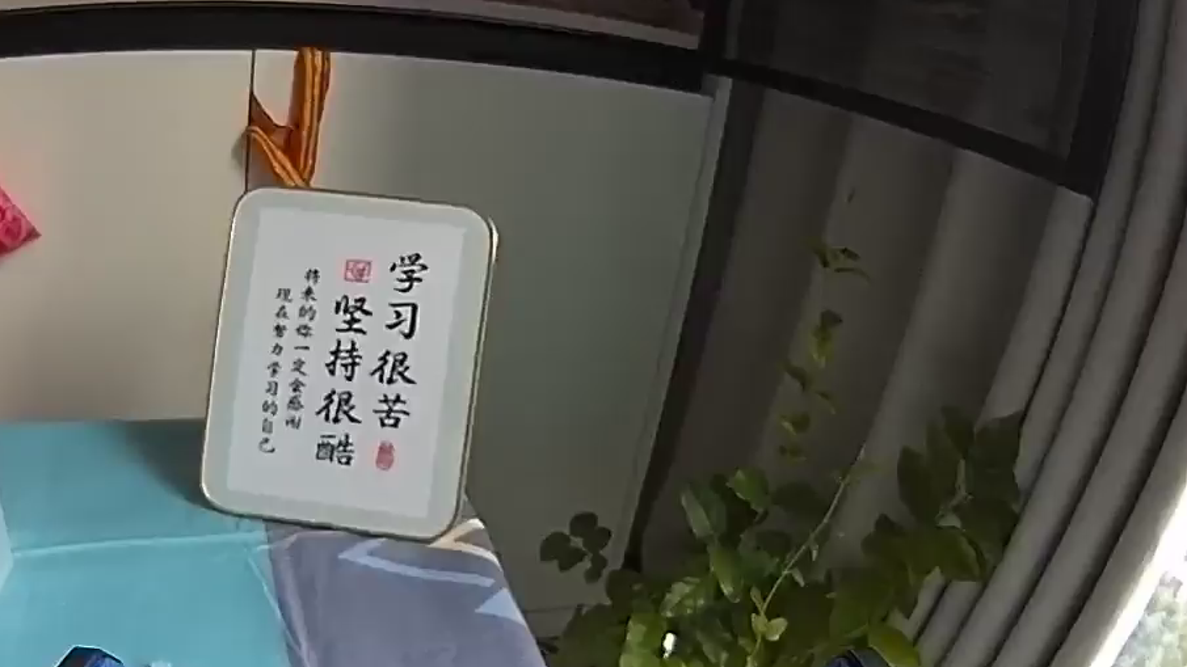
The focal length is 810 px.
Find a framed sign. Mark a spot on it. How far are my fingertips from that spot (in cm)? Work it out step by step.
Where the fingertips would meet: pixel (483, 640), depth ≈ 12.9 cm
Framed sign: pixel (340, 401), depth ≈ 57.6 cm
Ahead = object depth − fingertip depth = 57.6 − 12.9 = 44.7 cm
Right of the fingertips ≈ -9.9 cm
Down from the fingertips ≈ -4.9 cm
Straight-line distance = √(ahead² + right² + down²) = √(44.7² + (-9.9)² + (-4.9)²) = 46.0 cm
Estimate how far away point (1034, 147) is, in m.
0.49
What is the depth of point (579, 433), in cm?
107.2
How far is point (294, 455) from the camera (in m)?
0.58
